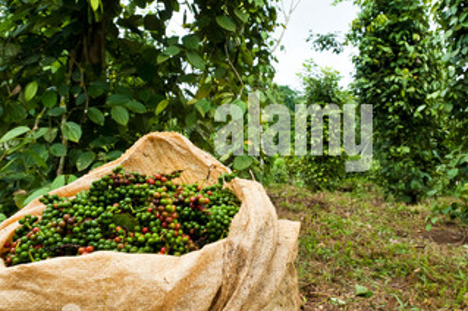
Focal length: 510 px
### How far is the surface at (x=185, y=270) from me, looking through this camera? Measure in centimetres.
89.4 centimetres.

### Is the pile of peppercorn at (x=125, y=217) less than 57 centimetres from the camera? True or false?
False.

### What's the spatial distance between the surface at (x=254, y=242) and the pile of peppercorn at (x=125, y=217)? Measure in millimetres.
263 millimetres.

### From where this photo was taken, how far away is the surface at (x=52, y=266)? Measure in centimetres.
87.0 centimetres.

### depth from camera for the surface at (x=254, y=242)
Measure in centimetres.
92.4 centimetres.

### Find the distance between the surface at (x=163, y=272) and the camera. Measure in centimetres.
89.1 centimetres.

